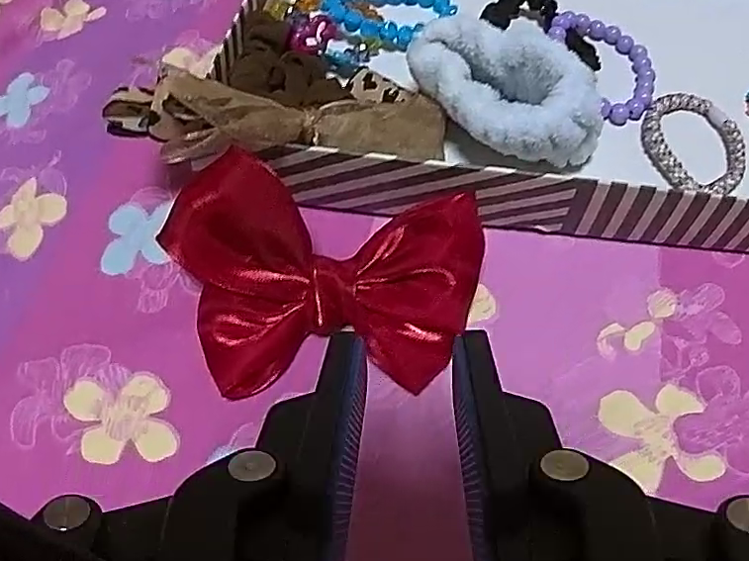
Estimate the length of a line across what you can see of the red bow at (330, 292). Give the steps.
Real size ≈ 10.1 cm
Edge pixels: (178, 263), (466, 318)
Size in pixels = √((466 - 178)² + (318 - 263)²) = 293 px
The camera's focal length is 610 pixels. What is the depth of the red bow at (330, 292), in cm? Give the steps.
Distance = focal length × real size / size in pixels = 610 × 10.1 / 293 = 21.0 cm
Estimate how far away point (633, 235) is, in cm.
23.2
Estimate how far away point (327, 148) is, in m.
0.212
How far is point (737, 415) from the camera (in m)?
0.191
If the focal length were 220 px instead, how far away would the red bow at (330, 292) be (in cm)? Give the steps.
Distance = focal length × real size / size in pixels = 220 × 10.1 / 293 = 7.6 cm
